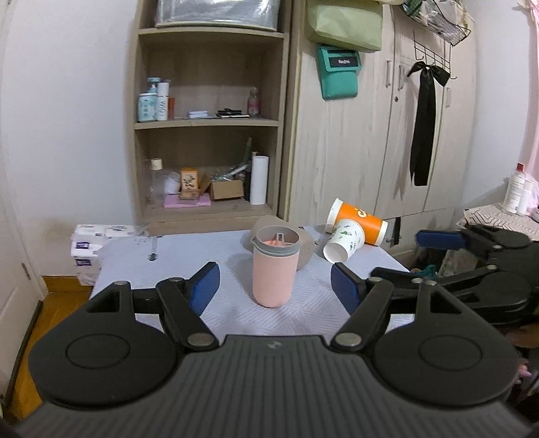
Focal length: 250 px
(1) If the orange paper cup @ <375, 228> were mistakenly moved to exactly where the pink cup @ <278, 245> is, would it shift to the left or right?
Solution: left
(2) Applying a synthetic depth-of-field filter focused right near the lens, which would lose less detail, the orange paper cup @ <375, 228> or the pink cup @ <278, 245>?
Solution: the pink cup
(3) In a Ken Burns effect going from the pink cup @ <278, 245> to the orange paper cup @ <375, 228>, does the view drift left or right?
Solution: right
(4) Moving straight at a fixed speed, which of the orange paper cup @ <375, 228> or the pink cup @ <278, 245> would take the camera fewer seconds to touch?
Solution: the pink cup
